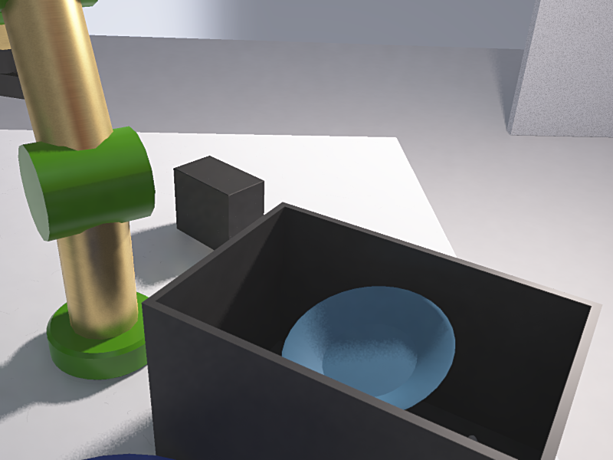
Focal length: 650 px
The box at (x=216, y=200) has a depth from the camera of 83cm.
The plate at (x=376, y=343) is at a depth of 54cm.
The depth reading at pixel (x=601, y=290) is 217cm.
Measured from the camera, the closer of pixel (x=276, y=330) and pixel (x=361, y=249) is pixel (x=361, y=249).
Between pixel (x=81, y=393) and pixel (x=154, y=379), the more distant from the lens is pixel (x=81, y=393).
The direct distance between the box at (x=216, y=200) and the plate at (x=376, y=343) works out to 36cm.
